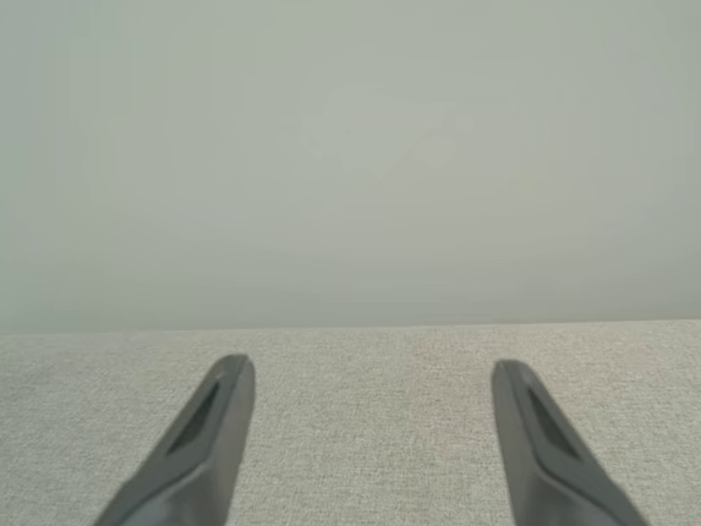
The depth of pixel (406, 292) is 69cm.
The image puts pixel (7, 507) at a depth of 31cm.
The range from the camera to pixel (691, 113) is 56cm.
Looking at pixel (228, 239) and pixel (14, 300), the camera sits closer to pixel (228, 239).
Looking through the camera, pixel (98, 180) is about 71cm away.
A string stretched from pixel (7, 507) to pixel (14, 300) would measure 58cm.
